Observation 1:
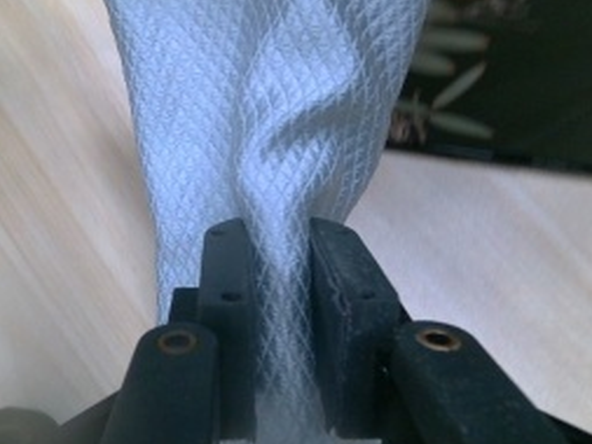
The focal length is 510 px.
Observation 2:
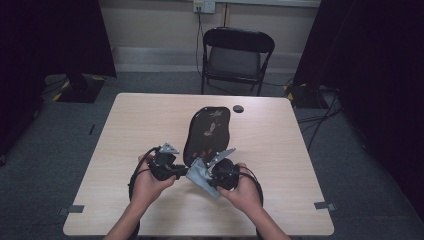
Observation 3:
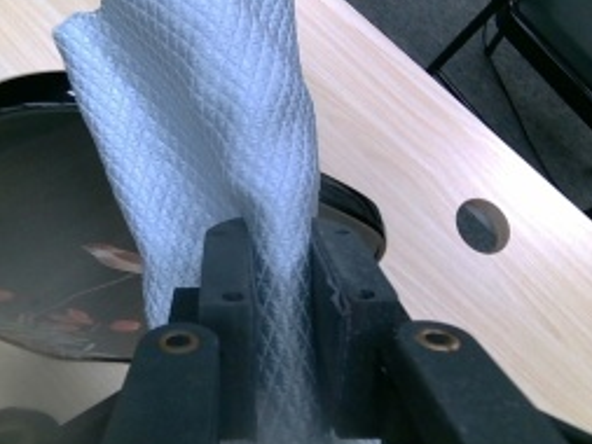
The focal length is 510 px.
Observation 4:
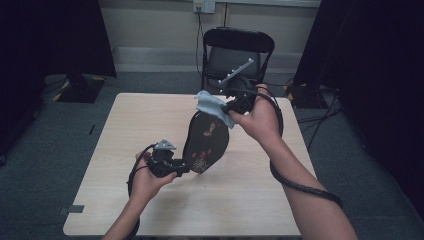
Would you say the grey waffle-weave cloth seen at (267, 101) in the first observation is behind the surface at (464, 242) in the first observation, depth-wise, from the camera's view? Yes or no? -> No.
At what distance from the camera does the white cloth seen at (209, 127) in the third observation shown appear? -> The estimated depth of the white cloth seen at (209, 127) in the third observation shown from the camera is 9.6 cm.
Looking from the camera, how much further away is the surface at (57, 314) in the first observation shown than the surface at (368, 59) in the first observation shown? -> How much farther the surface at (57, 314) in the first observation shown is than the surface at (368, 59) in the first observation shown from the camera: 6.3 cm.
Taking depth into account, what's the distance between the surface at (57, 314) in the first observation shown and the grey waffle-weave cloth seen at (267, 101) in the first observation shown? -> The estimated distance from the grey waffle-weave cloth seen at (267, 101) in the first observation shown to the surface at (57, 314) in the first observation shown is 11.1 cm.
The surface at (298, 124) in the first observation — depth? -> The surface at (298, 124) in the first observation is at a depth of 8.4 cm.
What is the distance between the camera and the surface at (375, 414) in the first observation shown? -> The surface at (375, 414) in the first observation shown is at a depth of 7.1 cm.
